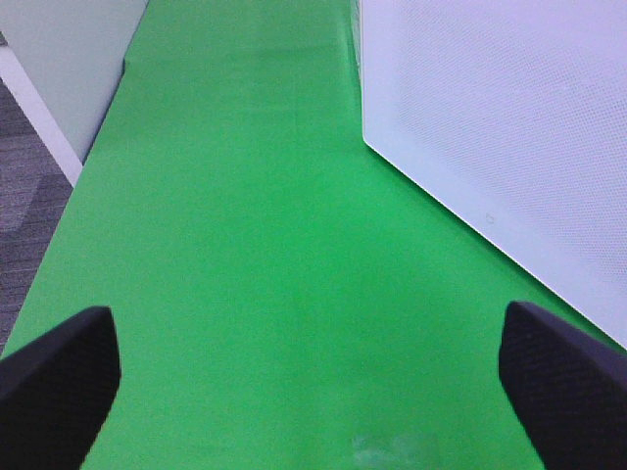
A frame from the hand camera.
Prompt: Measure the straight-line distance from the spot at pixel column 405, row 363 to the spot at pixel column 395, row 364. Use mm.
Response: 8 millimetres

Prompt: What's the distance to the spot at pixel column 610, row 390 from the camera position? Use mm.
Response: 82 millimetres

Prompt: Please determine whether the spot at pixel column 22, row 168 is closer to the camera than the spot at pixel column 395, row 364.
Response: no

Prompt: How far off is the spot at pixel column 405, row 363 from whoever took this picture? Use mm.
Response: 381 millimetres

